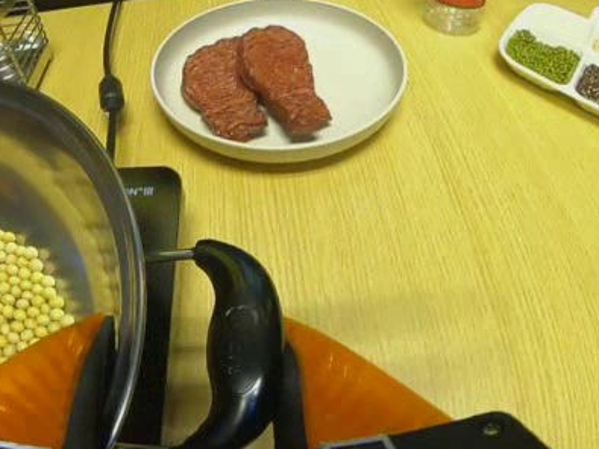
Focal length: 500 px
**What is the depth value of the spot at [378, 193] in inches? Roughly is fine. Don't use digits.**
Thirteen inches.

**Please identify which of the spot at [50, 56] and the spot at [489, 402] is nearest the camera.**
The spot at [489, 402].

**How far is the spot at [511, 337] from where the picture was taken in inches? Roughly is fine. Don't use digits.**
Eleven inches.

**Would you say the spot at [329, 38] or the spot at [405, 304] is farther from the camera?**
The spot at [329, 38].

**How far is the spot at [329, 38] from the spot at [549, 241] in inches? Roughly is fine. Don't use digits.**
Eleven inches.

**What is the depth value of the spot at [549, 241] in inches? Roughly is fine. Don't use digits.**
Twelve inches.

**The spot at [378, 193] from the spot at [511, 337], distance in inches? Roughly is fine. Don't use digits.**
Six inches.

